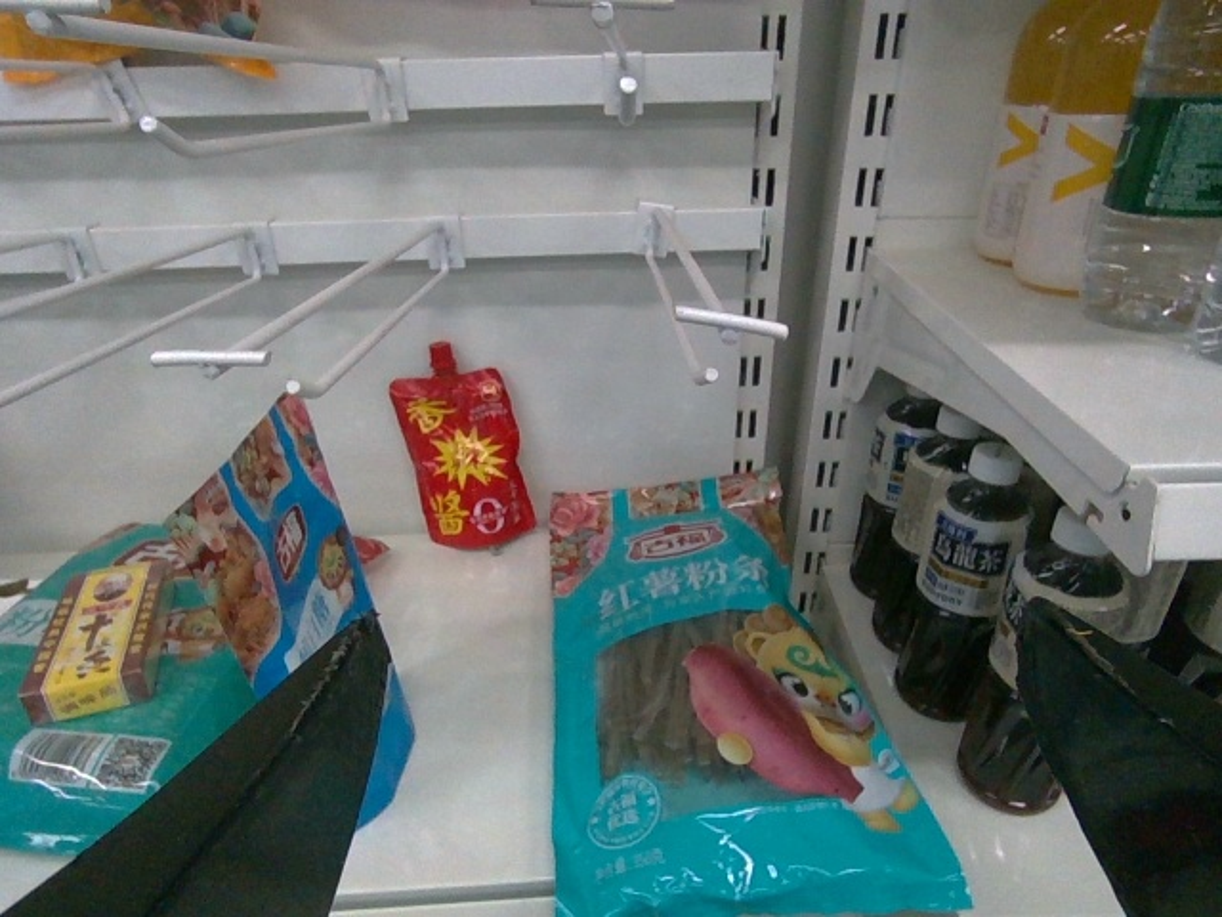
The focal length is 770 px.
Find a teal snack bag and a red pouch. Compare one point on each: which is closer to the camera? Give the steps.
Teal snack bag: pixel (732, 778), depth ≈ 40.8 cm
Red pouch: pixel (455, 415), depth ≈ 63.0 cm
Compare the depths: 40.8 < 63.0
Closer to the camera: teal snack bag
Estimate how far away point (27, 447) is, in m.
0.638
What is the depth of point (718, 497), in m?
0.675
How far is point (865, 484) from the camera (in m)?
0.672
